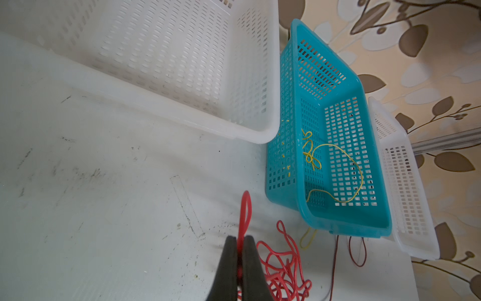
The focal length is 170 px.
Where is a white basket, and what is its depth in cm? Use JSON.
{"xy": [196, 51], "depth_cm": 29.7}
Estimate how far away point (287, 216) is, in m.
0.319
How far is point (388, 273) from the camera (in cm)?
46.5
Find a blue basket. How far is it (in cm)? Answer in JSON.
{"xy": [324, 107], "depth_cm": 47.6}
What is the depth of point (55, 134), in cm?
17.6
